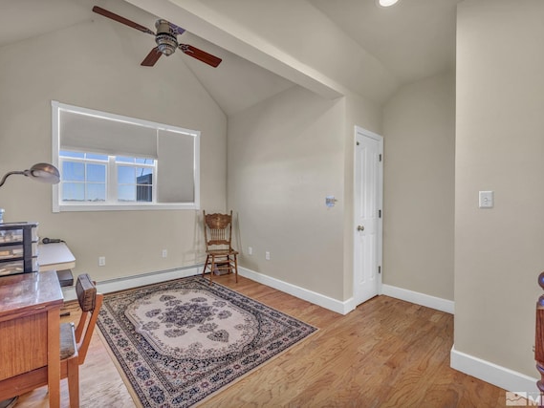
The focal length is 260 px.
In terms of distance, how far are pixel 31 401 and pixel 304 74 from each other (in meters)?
3.14

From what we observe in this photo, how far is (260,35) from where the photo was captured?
1.96m

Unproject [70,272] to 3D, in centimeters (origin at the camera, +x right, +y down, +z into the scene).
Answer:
(-217, 74, 266)

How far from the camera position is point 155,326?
8.13 feet

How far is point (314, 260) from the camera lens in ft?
10.6

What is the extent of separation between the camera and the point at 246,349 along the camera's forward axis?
7.14ft

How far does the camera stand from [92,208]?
3223mm

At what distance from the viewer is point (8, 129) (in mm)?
2668

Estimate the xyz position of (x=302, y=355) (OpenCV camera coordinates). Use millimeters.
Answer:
(244, 1243, 2134)

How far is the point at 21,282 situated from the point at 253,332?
5.97 feet

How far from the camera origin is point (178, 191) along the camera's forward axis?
13.3 ft

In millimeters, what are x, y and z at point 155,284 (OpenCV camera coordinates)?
(-1701, 1168, 3674)

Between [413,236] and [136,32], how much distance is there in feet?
14.4

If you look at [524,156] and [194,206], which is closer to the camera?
[524,156]

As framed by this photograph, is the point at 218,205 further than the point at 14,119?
Yes

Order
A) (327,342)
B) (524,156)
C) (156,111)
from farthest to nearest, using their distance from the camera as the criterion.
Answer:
(156,111), (327,342), (524,156)

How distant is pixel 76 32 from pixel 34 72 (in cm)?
72

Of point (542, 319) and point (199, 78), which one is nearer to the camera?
point (542, 319)

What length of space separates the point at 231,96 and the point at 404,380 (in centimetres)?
404

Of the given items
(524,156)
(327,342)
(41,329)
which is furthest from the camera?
(327,342)

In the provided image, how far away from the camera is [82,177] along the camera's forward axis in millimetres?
3253

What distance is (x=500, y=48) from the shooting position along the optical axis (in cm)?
185

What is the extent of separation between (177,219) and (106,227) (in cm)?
98
